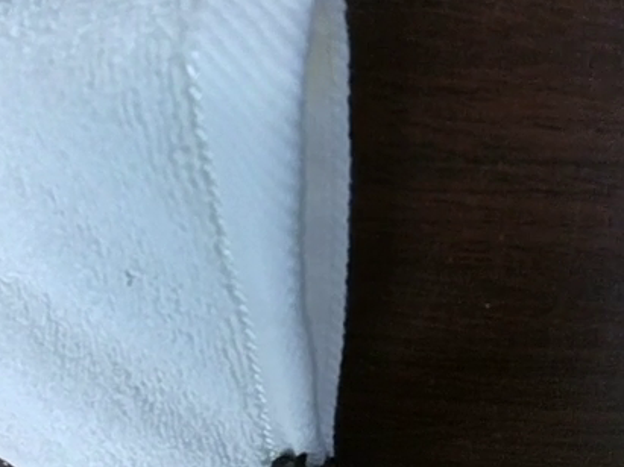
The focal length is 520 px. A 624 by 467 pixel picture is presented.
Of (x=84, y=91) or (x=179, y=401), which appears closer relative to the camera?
(x=84, y=91)

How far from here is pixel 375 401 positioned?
0.089 metres

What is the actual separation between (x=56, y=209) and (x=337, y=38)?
0.191 feet

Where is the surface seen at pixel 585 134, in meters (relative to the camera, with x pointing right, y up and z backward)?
(0.039, 0.014, -0.065)

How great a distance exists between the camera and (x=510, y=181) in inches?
2.76

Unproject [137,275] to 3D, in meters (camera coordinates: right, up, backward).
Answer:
(-0.030, -0.007, -0.086)

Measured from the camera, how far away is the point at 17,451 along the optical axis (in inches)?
4.92

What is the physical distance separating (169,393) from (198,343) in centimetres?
1.6

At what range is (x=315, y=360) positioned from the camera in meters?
0.082

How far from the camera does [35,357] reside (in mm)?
104

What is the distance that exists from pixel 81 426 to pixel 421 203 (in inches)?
3.72

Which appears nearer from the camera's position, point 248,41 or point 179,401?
point 248,41

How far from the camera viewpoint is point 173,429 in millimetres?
100

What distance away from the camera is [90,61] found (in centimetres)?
7.1

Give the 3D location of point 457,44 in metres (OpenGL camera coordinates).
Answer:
(0.020, 0.025, -0.065)

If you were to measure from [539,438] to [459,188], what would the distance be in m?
0.051

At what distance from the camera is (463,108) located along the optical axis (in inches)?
2.68

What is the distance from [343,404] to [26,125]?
76 mm

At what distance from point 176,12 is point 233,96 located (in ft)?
0.046

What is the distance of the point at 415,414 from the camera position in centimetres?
8.8

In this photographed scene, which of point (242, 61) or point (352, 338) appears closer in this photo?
point (242, 61)
